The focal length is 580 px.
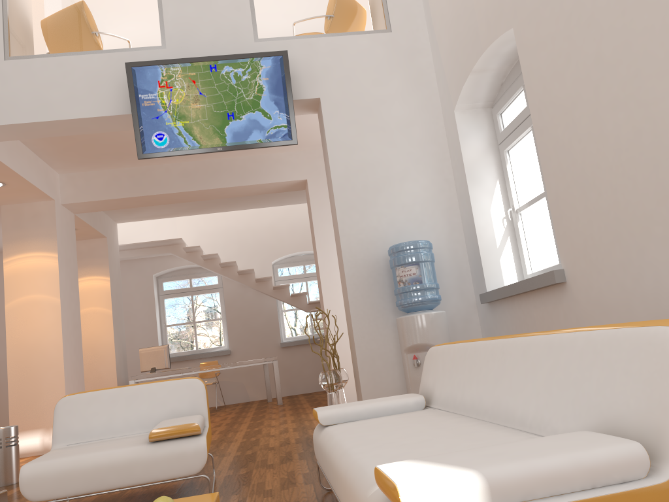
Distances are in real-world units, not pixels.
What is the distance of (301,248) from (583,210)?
28.1 feet

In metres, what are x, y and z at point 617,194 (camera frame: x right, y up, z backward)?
(1.42, 0.28, -2.92)

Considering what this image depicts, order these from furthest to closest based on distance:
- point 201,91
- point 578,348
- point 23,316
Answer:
point 23,316 → point 201,91 → point 578,348

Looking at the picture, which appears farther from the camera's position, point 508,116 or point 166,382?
point 508,116

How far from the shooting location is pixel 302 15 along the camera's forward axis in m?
5.49

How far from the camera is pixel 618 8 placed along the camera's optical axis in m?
2.74

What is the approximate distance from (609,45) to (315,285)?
11.0 meters

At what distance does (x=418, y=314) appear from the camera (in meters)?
4.58

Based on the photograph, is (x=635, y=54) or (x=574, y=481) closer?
(x=574, y=481)

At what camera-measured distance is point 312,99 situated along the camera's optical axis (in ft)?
17.5

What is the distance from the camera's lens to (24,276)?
6952 mm

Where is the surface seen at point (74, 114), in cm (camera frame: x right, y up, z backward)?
(-228, 120, -507)

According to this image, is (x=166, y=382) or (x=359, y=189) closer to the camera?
(x=166, y=382)

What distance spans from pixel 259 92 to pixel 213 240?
668cm

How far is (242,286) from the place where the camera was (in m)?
11.3

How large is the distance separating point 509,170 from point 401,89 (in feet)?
4.24

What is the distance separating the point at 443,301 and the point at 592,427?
3.63 meters

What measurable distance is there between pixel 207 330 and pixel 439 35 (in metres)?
9.54

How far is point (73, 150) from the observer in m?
6.74

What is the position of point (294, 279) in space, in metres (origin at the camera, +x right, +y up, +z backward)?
(-0.80, -0.58, -11.76)

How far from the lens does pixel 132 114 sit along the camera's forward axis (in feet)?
16.3

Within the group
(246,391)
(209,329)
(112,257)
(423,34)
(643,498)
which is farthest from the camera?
(209,329)

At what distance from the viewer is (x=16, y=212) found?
7.08 metres
